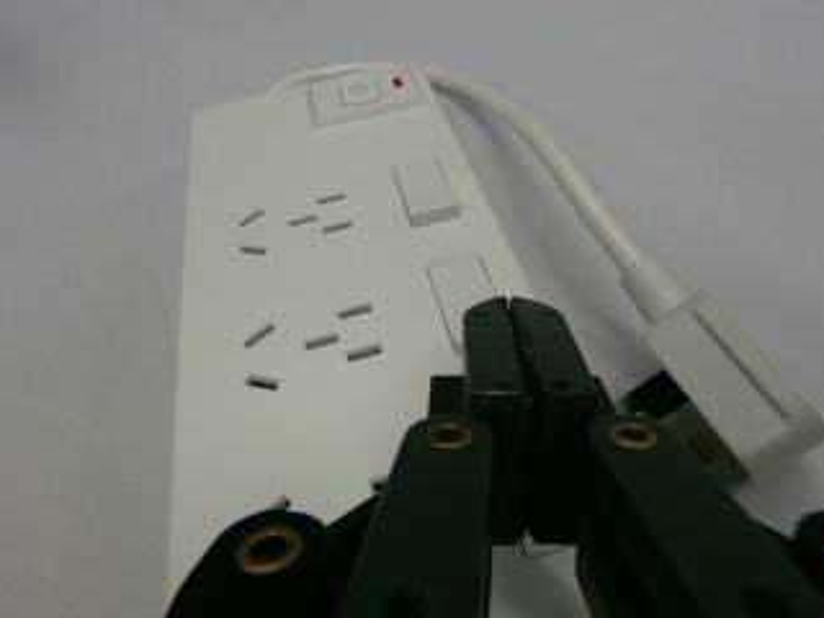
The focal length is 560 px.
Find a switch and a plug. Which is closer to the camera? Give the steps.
Switch: pixel (428, 196), depth ≈ 15.4 cm
Plug: pixel (719, 395), depth ≈ 10.4 cm
Compare the depths: 10.4 < 15.4
Closer to the camera: plug
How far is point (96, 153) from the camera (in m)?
0.230
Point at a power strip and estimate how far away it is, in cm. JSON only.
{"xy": [346, 245], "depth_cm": 14.6}
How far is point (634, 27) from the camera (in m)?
0.262
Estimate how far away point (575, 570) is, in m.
0.077
